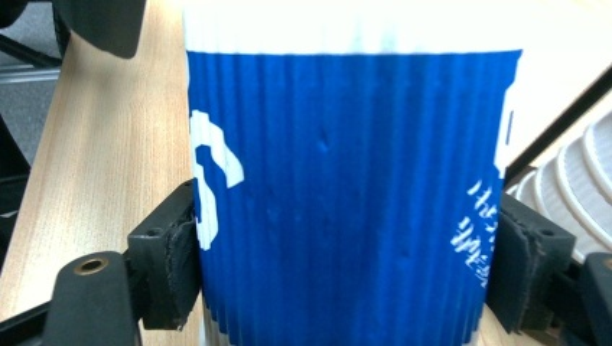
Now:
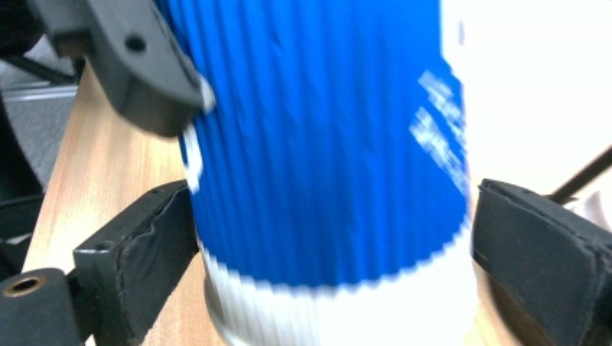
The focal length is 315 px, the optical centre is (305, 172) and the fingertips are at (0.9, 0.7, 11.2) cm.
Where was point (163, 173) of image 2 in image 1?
[150, 145]
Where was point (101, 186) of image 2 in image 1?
[88, 157]
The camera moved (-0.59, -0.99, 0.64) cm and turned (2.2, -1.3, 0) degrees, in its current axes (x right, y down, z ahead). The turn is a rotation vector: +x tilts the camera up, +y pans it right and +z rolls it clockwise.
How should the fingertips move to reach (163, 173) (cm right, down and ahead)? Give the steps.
Same point in image 1: (150, 145)
Lens distortion: small
Corrected for the turn = (150, 145) rotated by (-2.2, 1.3, 0) degrees = (159, 157)
Disparity in y = 157 − 173 = -16 px
Pixels from centre = 157 − 172 = -15 px
Depth = (focal length × move down − pixels from centre × move ahead) ÷ disparity = (315 × (-0.99) − (-15) × 0.64) ÷ (-16) = (-311.85 − (-9.6)) ÷ (-16) = -302.25 ÷ (-16) = 18.9 cm
Right of the camera = (x − centre x) × depth ÷ focal length = (163 − 305) × 18.9 ÷ 315 = -8.5 cm
Down from the camera = (y − centre y) × depth ÷ focal length = (173 − 172) × 18.9 ÷ 315 = 0.1 cm
From the fingertips = (right, down, depth) − fingertips = (-8.5, 0.1, 18.9) − (0.9, 0.7, 11.2) = (-9.4, -0.6, 7.7) cm
Would closing now pinch that exact spot? no
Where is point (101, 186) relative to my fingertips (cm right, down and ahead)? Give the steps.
Same point in image 1: (88, 157)
Lens distortion: small
Corrected for the turn = (88, 157) rotated by (-2.2, 1.3, 0) degrees = (99, 169)
Disparity in y = 169 − 186 = -17 px
Pixels from centre = 169 − 172 = -3 px
Depth = (focal length × move down − pixels from centre × move ahead) ÷ disparity = (315 × (-0.99) − (-3) × 0.64) ÷ (-17) = (-311.85 − (-1.92)) ÷ (-17) = -309.93 ÷ (-17) = 18.2 cm
Right of the camera = (x − centre x) × depth ÷ focal length = (101 − 305) × 18.2 ÷ 315 = -11.8 cm
Down from the camera = (y − centre y) × depth ÷ focal length = (186 − 172) × 18.2 ÷ 315 = 0.8 cm
From the fingertips = (right, down, depth) − fingertips = (-11.8, 0.8, 18.2) − (0.9, 0.7, 11.2) = (-12.7, 0.1, 7.0) cm
Would closing now pinch that exact spot? no
